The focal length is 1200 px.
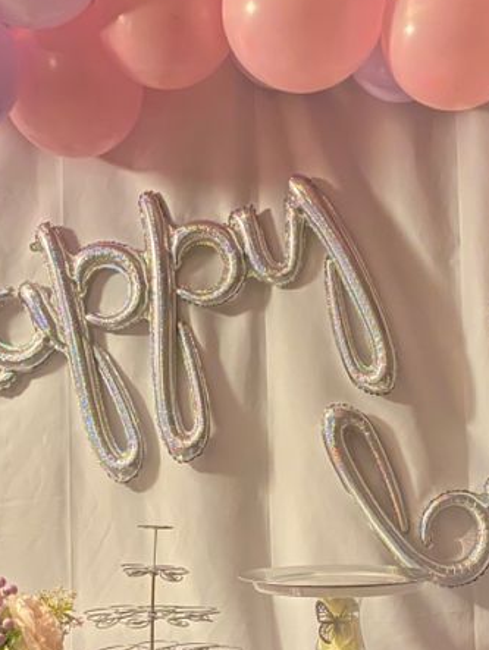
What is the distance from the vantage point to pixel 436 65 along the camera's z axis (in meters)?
1.94

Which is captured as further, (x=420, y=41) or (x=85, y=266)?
(x=85, y=266)

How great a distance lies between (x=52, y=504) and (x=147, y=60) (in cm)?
84

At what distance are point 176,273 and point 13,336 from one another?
1.12 feet

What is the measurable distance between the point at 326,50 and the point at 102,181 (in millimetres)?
580

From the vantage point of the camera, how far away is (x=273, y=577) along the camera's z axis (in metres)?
2.12

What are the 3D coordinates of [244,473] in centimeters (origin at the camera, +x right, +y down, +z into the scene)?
(0, 28, 227)

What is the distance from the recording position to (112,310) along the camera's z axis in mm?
2331

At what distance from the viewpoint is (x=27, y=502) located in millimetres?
2304

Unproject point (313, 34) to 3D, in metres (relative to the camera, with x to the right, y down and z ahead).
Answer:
(0.11, -0.45, 1.94)

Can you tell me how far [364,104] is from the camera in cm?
231

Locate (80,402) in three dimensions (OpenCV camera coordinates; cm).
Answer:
(-31, 15, 229)

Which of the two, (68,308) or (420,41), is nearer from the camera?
(420,41)

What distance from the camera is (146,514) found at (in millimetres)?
2286

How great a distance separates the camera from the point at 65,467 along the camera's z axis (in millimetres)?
2305

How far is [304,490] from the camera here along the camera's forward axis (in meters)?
2.24

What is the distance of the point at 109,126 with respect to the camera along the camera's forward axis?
7.18 feet

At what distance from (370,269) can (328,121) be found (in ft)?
0.95

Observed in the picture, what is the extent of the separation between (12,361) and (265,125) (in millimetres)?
655

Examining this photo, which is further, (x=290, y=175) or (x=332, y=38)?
(x=290, y=175)

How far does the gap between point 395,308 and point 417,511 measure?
0.38 m
